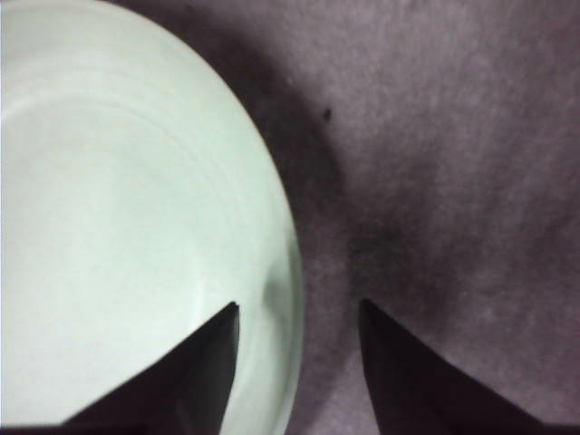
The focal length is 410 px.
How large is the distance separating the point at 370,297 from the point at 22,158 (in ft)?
0.477

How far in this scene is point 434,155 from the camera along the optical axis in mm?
127

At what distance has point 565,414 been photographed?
116 millimetres

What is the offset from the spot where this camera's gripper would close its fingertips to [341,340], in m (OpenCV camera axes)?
(0.013, 0.011, 0.011)

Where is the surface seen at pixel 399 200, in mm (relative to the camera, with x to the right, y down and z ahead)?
(32, -5, 129)

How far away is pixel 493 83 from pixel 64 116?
153mm

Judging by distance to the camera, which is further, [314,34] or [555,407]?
[314,34]

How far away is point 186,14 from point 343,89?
0.218 feet

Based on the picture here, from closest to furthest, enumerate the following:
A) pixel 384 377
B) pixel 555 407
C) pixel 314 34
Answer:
1. pixel 384 377
2. pixel 555 407
3. pixel 314 34

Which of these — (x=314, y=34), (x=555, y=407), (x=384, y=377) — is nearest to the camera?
(x=384, y=377)

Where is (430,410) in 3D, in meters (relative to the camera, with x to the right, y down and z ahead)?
(0.023, 0.033, 0.071)

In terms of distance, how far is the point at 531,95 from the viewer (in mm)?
120

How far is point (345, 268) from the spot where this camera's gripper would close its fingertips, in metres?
0.022

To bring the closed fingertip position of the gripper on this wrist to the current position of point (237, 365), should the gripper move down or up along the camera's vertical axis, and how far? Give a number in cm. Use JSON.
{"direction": "down", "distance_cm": 2.0}

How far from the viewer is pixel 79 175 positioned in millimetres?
158

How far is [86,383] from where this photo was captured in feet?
0.511

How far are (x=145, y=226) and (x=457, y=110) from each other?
0.113 m

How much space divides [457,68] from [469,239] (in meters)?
0.052

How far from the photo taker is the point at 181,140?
149mm

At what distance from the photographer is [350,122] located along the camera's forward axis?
0.134 m

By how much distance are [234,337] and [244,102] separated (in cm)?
8.0

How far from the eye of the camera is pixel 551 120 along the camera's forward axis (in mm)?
118

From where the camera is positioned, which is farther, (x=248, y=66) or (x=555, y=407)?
(x=248, y=66)

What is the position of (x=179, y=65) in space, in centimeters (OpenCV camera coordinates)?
(-3.7, -4.7, 12.8)

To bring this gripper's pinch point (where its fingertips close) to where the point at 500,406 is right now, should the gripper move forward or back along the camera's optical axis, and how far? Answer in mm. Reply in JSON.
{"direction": "back", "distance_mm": 53}

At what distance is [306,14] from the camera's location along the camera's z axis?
0.138 m

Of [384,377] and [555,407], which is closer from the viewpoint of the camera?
[384,377]
